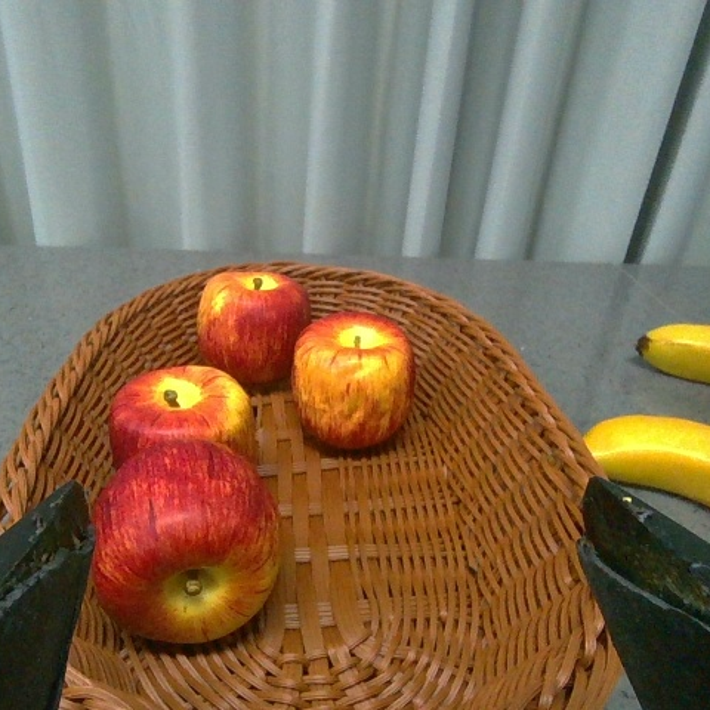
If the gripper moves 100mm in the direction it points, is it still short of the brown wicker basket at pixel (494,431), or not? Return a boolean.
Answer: true
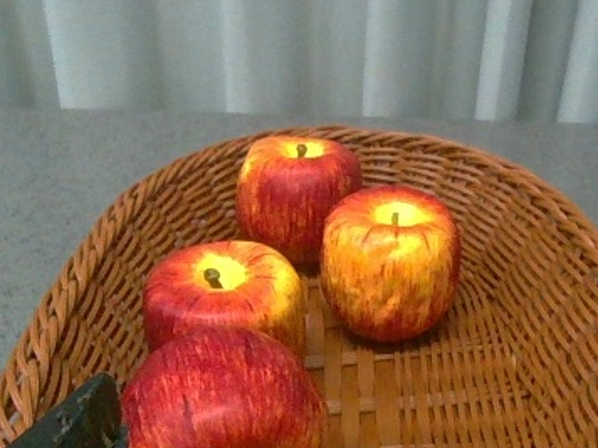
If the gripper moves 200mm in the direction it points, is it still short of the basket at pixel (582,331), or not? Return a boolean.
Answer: false
